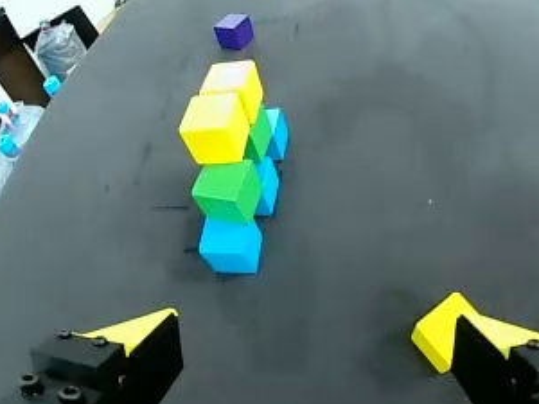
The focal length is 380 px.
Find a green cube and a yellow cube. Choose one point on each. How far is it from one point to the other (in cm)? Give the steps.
Green cube: at (229, 189), depth ≈ 21.4 cm
Yellow cube: at (216, 126), depth ≈ 20.4 cm
Offset in the image plane ≈ 3.5 cm
Depth offset = 21.4 - 20.4 = 1.0 cm
Straight-line distance = sqrt(offset in the image plane^2 + depth offset^2) = sqrt(3.5^2 + 1.0^2) = 3.6 cm
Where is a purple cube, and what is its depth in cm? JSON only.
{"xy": [236, 31], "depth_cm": 38.8}
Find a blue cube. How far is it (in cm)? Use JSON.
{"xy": [232, 243], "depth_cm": 22.5}
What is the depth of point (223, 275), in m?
0.246
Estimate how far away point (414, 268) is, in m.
0.231
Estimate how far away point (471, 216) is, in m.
0.246
